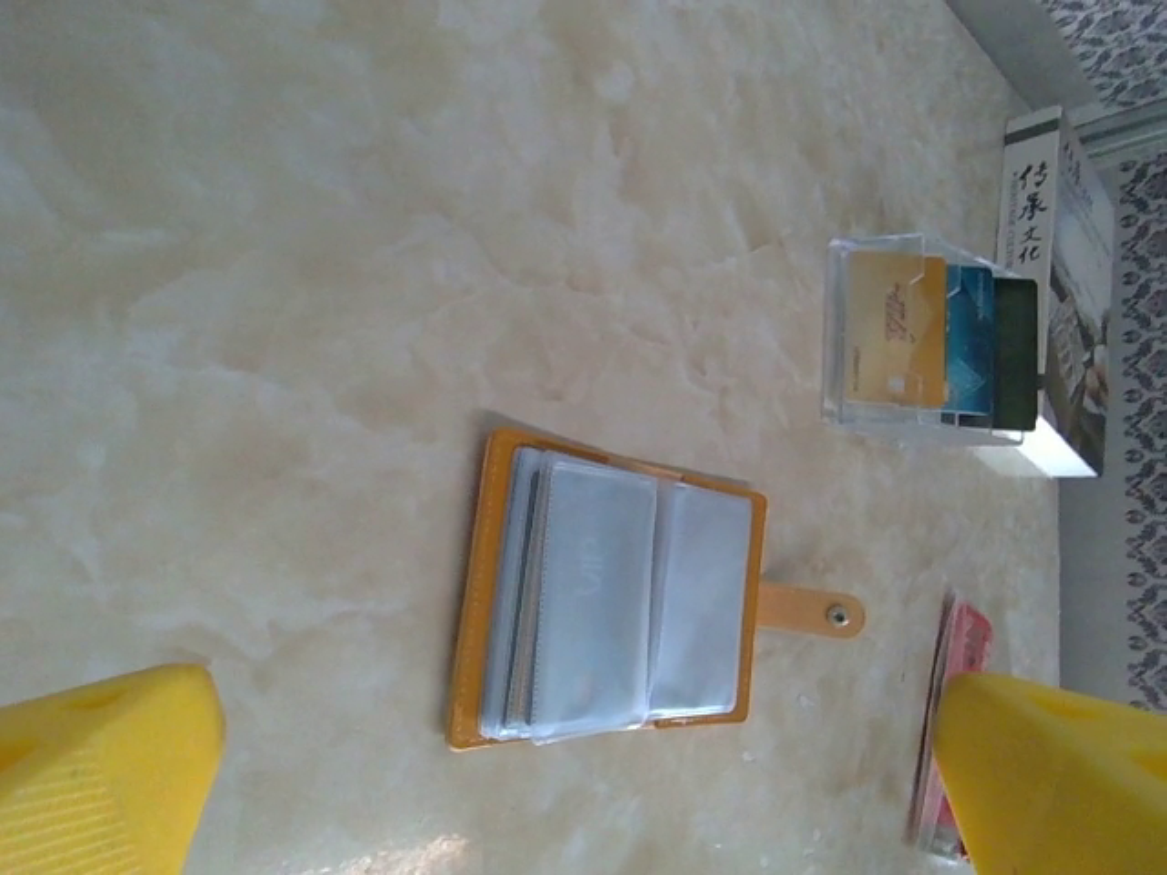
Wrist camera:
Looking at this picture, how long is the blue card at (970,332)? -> 8.5 centimetres
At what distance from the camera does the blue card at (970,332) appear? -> 40.4 centimetres
